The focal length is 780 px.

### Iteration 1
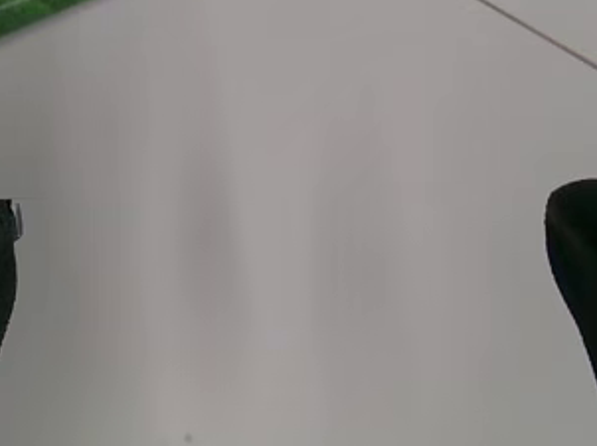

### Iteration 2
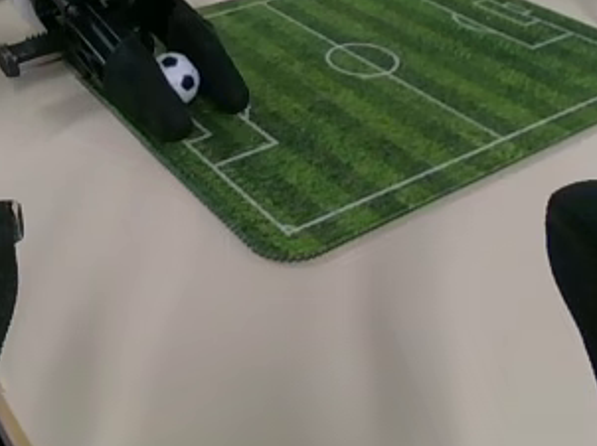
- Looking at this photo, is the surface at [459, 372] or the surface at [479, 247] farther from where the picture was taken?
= surface at [479, 247]
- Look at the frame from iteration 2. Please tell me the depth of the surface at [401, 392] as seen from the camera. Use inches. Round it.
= 8
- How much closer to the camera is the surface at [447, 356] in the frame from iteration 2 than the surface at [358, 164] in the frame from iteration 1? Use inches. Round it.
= 2
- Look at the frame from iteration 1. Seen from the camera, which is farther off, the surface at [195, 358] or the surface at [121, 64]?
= surface at [121, 64]
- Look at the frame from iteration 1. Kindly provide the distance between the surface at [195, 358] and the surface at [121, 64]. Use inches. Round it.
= 5
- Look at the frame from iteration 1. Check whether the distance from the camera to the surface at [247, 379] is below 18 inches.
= yes
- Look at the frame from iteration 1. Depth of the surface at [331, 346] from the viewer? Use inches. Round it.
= 9
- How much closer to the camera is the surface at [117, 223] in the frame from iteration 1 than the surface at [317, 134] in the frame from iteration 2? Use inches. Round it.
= 3
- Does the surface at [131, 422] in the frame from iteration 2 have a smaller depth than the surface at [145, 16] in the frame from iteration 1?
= yes
